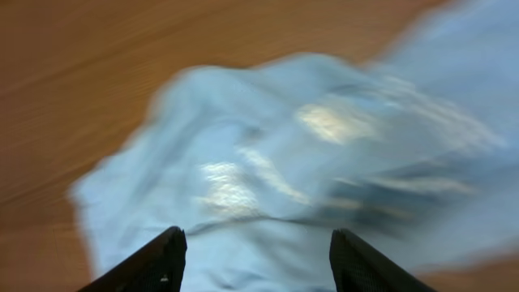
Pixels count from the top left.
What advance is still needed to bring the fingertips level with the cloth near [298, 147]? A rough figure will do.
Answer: The cloth near [298, 147] is 15 centimeters ahead.
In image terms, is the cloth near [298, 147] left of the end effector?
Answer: No
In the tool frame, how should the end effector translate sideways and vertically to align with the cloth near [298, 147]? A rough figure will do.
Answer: It's 4 centimeters to the right and 3 centimeters down.
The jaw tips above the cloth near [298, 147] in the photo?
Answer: No.
